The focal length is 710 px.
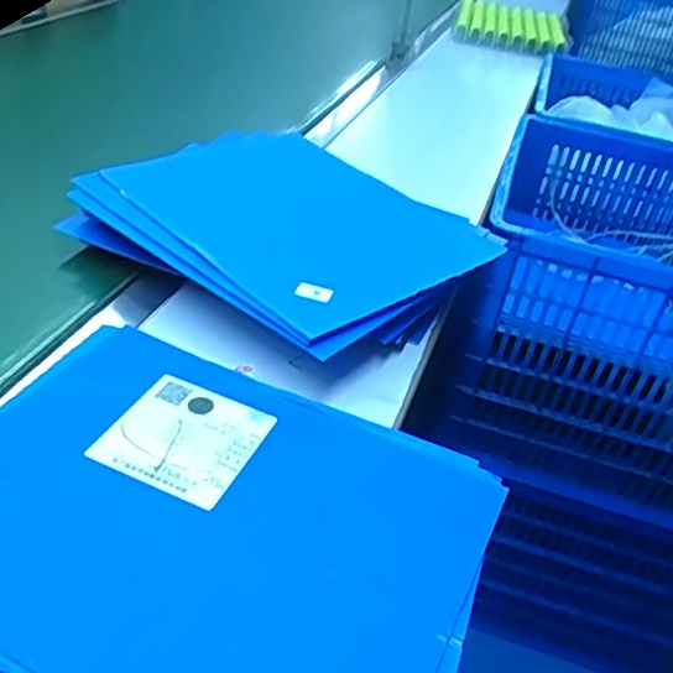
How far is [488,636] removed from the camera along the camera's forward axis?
1.319m

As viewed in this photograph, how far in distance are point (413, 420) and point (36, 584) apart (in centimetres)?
73.4

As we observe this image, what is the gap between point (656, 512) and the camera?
1055 mm

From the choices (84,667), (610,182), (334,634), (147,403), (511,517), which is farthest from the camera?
(610,182)

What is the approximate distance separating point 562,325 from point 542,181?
437 millimetres

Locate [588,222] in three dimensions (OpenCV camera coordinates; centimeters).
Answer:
(46.4, -21.1, 131.8)

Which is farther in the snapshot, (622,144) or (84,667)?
(622,144)

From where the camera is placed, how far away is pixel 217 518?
461mm

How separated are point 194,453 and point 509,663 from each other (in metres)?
1.093

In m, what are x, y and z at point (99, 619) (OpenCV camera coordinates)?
(-0.133, 0.159, 0.402)

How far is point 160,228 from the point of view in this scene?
2.222ft

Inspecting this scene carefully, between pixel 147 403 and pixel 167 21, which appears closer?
pixel 147 403

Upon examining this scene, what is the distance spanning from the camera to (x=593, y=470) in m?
1.093

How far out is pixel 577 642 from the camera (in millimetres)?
1272

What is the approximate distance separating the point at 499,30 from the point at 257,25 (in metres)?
0.617

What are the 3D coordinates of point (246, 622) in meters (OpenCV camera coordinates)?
(-0.052, 0.165, 0.412)

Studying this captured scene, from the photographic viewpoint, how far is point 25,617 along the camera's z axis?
0.394 metres

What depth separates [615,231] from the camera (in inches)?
51.93

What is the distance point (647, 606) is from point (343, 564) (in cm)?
95.2

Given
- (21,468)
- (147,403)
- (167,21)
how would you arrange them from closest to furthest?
(21,468), (147,403), (167,21)

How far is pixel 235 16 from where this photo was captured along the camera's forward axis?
1.813 metres

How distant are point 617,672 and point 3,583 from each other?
48.00 inches
